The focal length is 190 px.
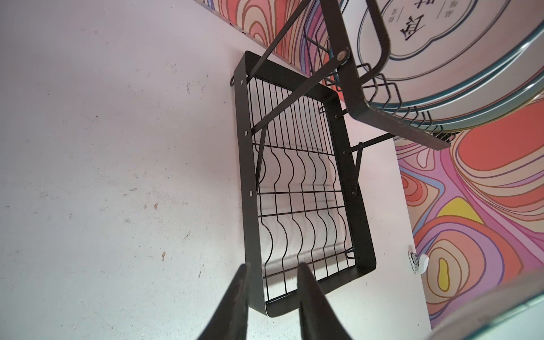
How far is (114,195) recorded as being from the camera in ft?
0.804

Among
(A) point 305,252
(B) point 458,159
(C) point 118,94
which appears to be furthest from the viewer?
(B) point 458,159

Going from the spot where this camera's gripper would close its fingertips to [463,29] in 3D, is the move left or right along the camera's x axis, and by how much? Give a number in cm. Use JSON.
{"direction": "right", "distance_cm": 17.6}

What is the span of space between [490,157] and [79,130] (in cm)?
101.1

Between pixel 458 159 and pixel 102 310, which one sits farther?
pixel 458 159

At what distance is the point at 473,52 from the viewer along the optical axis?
0.169 m

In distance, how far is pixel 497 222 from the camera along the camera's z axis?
1.851 ft

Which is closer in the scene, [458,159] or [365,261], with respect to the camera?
[365,261]

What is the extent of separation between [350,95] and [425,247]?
2.583 ft

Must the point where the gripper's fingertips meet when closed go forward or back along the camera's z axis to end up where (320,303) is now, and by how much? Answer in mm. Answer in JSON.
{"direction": "back", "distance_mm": 27}

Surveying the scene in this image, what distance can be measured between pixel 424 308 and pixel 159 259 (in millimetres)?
762

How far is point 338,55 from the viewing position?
177 millimetres

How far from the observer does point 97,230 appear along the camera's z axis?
22.8 centimetres

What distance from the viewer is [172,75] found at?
33.3cm

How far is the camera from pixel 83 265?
0.214 meters

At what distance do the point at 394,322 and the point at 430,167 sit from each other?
21.13 inches

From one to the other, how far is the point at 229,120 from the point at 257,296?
283 mm

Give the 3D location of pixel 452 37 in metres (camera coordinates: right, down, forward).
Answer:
(0.169, -0.115, 0.180)

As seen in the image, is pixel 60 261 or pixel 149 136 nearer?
pixel 60 261

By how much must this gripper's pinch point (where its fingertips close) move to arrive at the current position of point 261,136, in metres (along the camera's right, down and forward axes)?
(-0.017, -0.093, 0.192)

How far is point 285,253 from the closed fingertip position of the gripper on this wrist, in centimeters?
27.3

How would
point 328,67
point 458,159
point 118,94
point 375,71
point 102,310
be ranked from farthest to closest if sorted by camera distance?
point 458,159 → point 118,94 → point 102,310 → point 328,67 → point 375,71

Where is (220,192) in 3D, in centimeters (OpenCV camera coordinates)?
(-9.1, 4.0, 32.6)

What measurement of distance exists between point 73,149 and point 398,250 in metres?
0.781

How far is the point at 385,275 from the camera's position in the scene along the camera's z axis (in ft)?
1.720

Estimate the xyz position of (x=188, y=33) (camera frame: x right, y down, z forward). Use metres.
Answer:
(-0.169, -0.248, 0.376)

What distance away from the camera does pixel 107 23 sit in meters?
0.296
